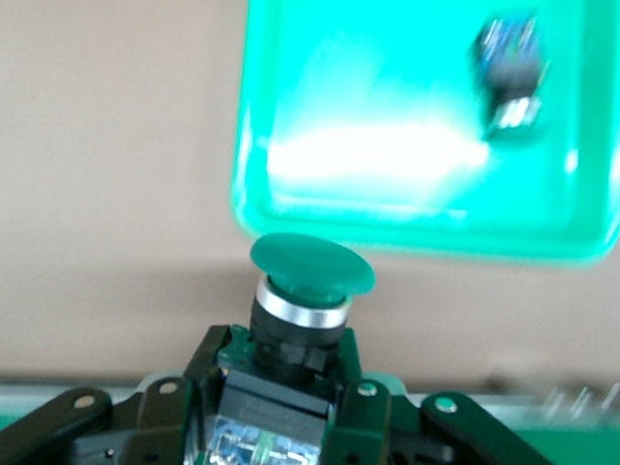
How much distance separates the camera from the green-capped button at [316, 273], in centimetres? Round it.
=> 14 cm
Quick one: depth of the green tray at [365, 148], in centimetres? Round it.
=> 32 cm
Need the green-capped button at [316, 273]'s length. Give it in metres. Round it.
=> 0.04 m
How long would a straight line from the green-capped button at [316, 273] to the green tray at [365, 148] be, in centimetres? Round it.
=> 19 cm
